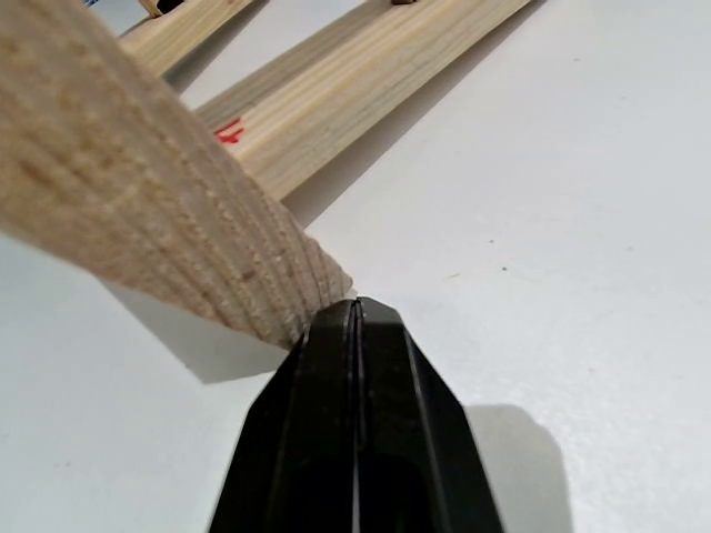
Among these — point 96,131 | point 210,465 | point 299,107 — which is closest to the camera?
point 96,131

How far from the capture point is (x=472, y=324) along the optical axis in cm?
9.4

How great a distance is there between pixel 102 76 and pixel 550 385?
11.3 cm

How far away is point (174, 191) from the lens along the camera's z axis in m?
0.068

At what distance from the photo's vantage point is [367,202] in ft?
0.415

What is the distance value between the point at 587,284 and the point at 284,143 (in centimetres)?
9.7

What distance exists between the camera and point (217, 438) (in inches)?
3.66

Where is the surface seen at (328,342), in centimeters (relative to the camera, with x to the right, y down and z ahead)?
(-0.6, 1.2, 7.3)

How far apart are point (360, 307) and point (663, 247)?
0.272ft

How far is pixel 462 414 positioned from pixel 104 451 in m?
0.107

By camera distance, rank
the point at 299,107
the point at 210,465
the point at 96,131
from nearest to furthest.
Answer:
1. the point at 96,131
2. the point at 210,465
3. the point at 299,107

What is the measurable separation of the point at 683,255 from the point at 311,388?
0.331 feet

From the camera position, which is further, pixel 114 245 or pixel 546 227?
pixel 546 227

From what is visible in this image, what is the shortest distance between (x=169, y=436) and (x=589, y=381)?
113 mm

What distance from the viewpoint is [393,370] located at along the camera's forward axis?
0.067 m

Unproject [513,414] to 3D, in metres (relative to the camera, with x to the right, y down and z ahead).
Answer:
(0.038, 0.031, 0.081)

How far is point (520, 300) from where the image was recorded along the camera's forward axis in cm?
9.4

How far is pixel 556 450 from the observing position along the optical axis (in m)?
0.075

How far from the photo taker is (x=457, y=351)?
91 mm

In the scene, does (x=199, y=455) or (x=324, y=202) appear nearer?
(x=199, y=455)

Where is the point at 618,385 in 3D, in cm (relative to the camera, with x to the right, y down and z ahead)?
(6.1, 2.3, 7.8)

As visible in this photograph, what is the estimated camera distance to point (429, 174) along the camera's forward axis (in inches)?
4.92
